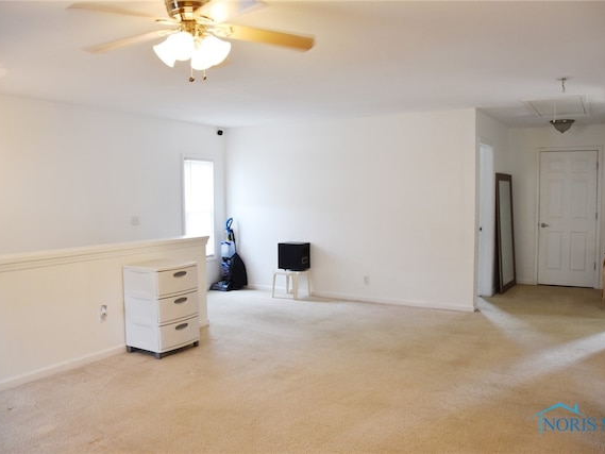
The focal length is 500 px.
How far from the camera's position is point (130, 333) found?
173 inches

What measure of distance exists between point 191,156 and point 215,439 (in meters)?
4.70

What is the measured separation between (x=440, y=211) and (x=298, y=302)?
2088 mm

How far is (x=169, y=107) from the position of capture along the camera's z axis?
559 cm

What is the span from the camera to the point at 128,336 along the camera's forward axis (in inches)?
173

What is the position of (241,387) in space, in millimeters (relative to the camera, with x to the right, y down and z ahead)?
(-430, 1142, 3571)

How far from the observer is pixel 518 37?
3.06 metres

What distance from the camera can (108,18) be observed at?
276cm

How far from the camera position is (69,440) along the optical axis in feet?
9.35

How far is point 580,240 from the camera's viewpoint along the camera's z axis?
23.8 feet

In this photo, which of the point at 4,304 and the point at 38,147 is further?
the point at 38,147

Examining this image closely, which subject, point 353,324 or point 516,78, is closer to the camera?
point 516,78

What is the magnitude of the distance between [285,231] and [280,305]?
127 cm

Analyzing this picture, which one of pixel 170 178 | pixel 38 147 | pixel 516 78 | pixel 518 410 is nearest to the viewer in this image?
pixel 518 410

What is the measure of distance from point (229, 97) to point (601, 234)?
562 centimetres

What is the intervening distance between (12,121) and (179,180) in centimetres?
222

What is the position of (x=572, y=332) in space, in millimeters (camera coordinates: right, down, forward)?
(2653, 1034, 4870)

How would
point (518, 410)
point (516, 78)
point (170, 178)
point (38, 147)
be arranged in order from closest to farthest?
1. point (518, 410)
2. point (516, 78)
3. point (38, 147)
4. point (170, 178)

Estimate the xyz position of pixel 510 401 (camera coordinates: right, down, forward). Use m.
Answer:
(1.38, 1.15, 3.29)

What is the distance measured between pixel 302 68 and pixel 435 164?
103 inches

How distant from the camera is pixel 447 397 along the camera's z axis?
11.0 ft

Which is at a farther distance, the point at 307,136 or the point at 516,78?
the point at 307,136

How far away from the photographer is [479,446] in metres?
2.72
